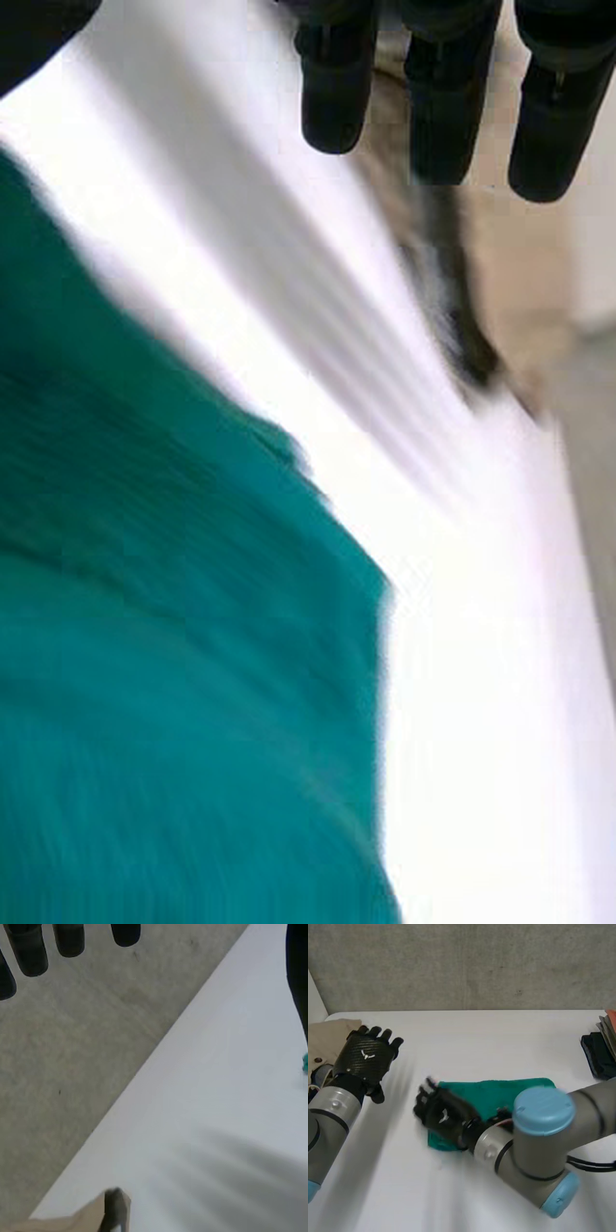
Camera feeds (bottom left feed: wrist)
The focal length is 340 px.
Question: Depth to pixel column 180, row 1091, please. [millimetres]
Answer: The camera is 485 millimetres from pixel column 180, row 1091.

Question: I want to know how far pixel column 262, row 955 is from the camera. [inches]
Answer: Maybe 22.9 inches.

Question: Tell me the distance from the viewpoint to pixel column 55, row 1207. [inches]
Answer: Roughly 22.4 inches from the viewpoint.

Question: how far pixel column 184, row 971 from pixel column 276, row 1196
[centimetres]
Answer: That's roughly 57.7 centimetres.

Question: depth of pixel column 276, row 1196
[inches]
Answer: About 9.9 inches.

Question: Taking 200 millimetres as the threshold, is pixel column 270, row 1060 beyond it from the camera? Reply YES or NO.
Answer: YES

